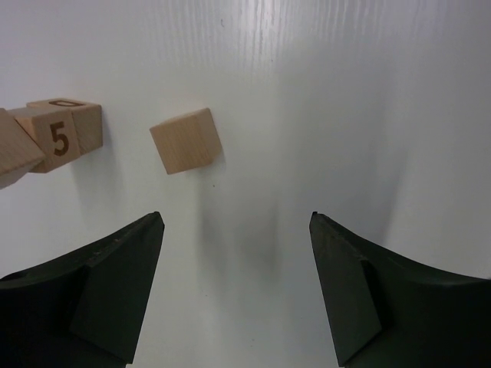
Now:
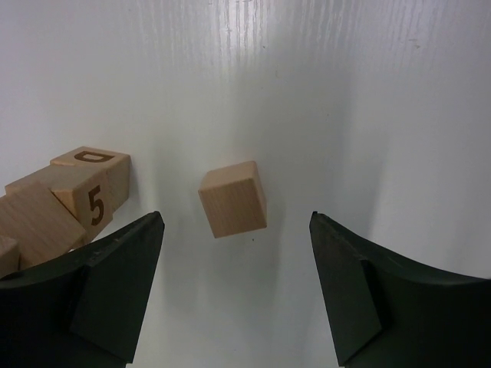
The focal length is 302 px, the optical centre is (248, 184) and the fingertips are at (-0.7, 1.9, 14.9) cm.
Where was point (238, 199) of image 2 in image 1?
[184, 136]
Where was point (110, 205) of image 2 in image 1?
[76, 143]
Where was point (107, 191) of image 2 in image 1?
[73, 130]
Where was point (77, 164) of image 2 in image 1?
[48, 106]
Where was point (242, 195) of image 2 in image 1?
[188, 132]
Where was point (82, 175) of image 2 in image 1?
[46, 110]
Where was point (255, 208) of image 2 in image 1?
[199, 145]
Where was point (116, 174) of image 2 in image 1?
[85, 118]
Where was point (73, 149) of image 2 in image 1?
[50, 98]
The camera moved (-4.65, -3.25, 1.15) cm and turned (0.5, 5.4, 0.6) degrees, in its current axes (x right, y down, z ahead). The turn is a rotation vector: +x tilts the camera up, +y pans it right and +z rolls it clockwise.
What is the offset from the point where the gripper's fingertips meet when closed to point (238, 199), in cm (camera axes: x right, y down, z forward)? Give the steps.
Match in image 1: (184, 136)
Lens distortion: small
With the camera's turn undone = (184, 136) rotated by (-0.5, -5.4, -0.6) degrees = (153, 138)
Shift in x = 153 - 238 = -85 px
Pixels from centre = 153 - 248 = -95 px
Depth = (focal length * move right - pixels from centre * move ahead) / shift = (302 * (-4.65) - (-95) * 1.15) / (-85) = (-1404.3 - (-109.25)) / (-85) = -1295.05 / (-85) = 15.2 cm
Right of the camera = (x - centre x) * depth / focal length = (238 - 248) * 15.2 / 302 = -0.5 cm
Down from the camera = (y - centre y) * depth / focal length = (199 - 184) * 15.2 / 302 = 0.8 cm
From the fingertips = (right, down, depth) - fingertips = (-0.5, 0.8, 15.2) - (-0.7, 1.9, 14.9) = (0.2, -1.1, 0.3) cm
Would the fingertips close on that exact spot? maybe
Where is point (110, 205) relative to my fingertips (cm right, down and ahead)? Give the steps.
Match in image 1: (76, 143)
Lens distortion: small
With the camera's turn undone = (76, 143) rotated by (-0.5, -5.4, -0.6) degrees = (36, 145)
Shift in x = 36 - 110 = -74 px
Pixels from centre = 36 - 248 = -212 px
Depth = (focal length * move right - pixels from centre * move ahead) / shift = (302 * (-4.65) - (-212) * 1.15) / (-74) = (-1404.3 - (-243.8)) / (-74) = -1160.5 / (-74) = 15.7 cm
Right of the camera = (x - centre x) * depth / focal length = (110 - 248) * 15.7 / 302 = -7.2 cm
Down from the camera = (y - centre y) * depth / focal length = (205 - 184) * 15.7 / 302 = 1.1 cm
From the fingertips = (right, down, depth) - fingertips = (-7.2, 1.1, 15.7) - (-0.7, 1.9, 14.9) = (-6.5, -0.8, 0.8) cm
Would the fingertips close on that exact spot? no
